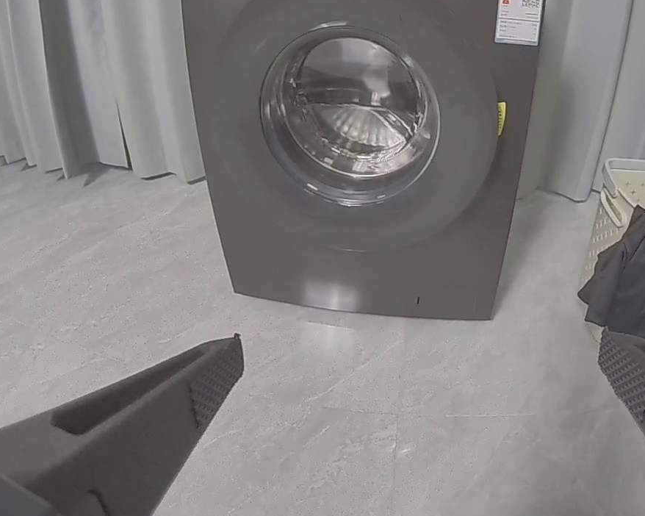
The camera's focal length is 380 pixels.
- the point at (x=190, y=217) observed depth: 1255 millimeters.
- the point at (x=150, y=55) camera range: 1172 millimeters.
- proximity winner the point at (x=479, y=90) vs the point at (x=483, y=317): The point at (x=479, y=90).
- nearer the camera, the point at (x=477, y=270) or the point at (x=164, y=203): The point at (x=477, y=270).
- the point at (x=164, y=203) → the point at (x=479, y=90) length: 1156 millimeters.
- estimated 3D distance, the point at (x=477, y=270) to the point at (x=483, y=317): 139 millimeters.
